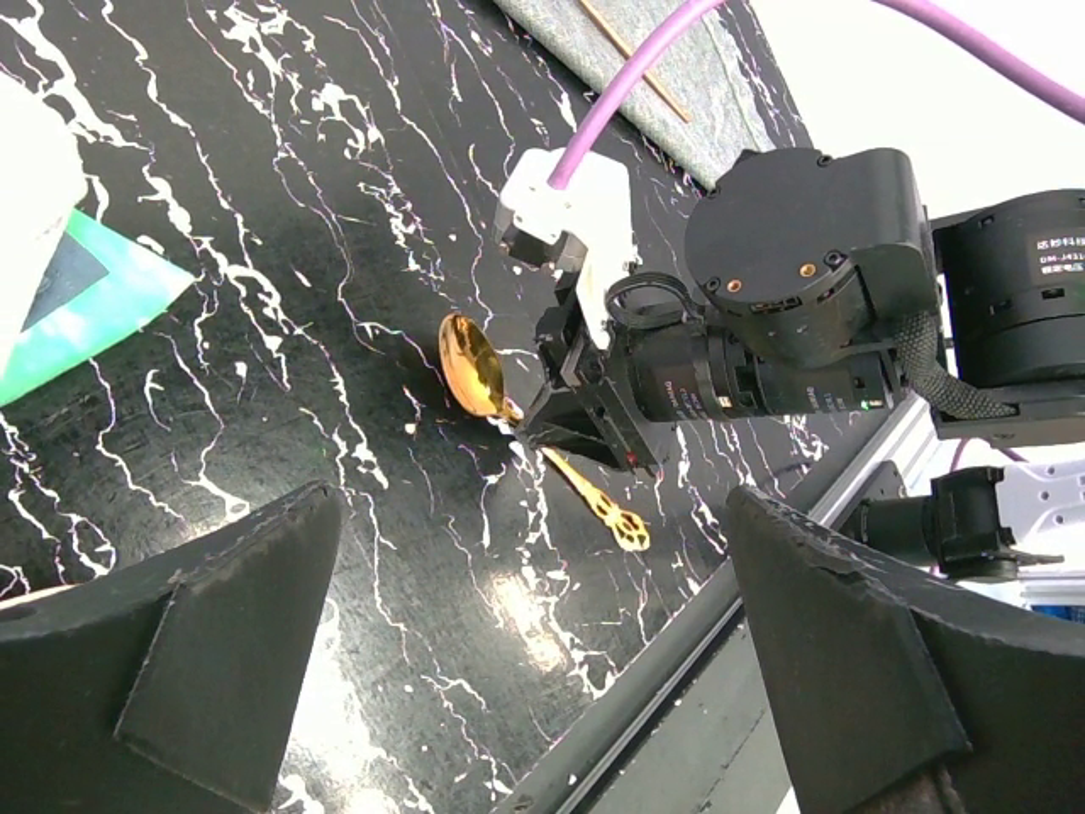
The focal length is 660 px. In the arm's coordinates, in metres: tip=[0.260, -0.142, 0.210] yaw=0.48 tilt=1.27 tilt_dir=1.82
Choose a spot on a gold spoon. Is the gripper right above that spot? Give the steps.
Gold spoon: at (472, 373)
Spot straight below the gripper: (276, 564)
Offset right in the picture ≈ 0.080 m
Offset up in the picture ≈ 0.105 m
Picture right, in the arm's axes = (cos(yaw), sin(yaw)) = (cos(0.48), sin(0.48)) = (0.887, 0.462)
Picture up, in the arm's axes = (-sin(yaw), cos(yaw)) = (-0.462, 0.887)
Move = offset right · picture right + offset up · picture up = 0.080 · (0.887, 0.462) + 0.105 · (-0.462, 0.887) = (0.022, 0.130) m
Target = tip + move = (0.260, -0.142) + (0.022, 0.130) = (0.282, -0.012) m
Distance to move = √(0.022² + 0.130²) = 0.132 m
Lined up (within 0.02 m)? 0.132 ≥ 0.02, so no
